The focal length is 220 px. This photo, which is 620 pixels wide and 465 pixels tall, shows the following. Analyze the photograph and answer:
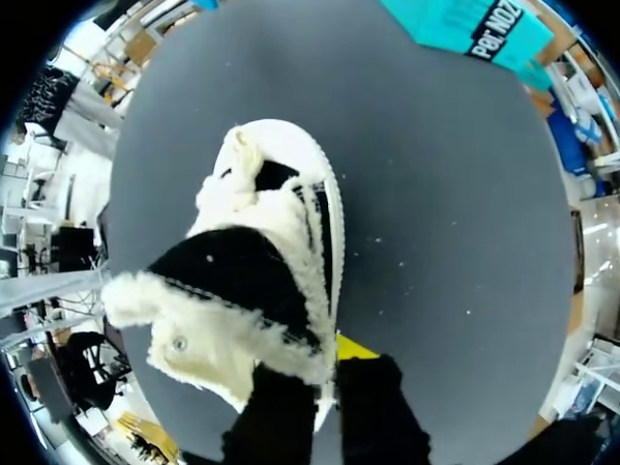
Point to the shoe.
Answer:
(260, 288)

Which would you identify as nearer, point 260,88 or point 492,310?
point 492,310

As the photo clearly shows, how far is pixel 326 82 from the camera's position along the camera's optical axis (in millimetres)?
190

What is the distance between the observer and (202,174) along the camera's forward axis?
7.76 inches

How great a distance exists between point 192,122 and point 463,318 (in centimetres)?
35.8

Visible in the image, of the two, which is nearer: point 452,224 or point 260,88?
point 452,224

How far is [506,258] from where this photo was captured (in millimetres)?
152

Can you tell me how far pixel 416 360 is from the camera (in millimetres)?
157

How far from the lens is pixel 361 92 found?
0.184m

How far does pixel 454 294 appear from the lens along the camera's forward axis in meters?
0.158

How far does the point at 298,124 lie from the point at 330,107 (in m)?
0.036

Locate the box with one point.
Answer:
(467, 24)

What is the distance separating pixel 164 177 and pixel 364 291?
246mm

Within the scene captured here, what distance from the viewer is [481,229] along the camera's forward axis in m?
0.159

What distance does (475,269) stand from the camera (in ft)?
0.514

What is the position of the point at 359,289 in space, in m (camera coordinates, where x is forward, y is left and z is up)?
(0.169, -0.040, -0.046)

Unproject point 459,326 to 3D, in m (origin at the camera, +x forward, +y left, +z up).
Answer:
(0.154, -0.139, -0.086)

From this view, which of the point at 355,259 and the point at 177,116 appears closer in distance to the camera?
the point at 355,259

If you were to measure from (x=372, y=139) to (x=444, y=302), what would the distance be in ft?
0.528
